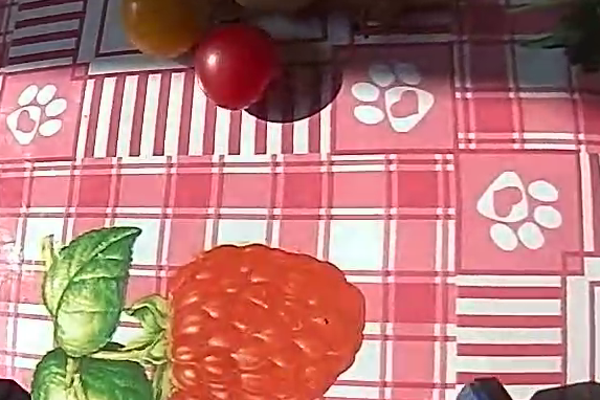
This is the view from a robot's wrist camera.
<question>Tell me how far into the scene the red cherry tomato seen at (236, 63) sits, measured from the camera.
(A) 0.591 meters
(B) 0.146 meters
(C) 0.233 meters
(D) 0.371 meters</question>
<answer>B</answer>
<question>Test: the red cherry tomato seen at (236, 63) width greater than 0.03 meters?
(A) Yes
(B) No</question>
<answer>B</answer>
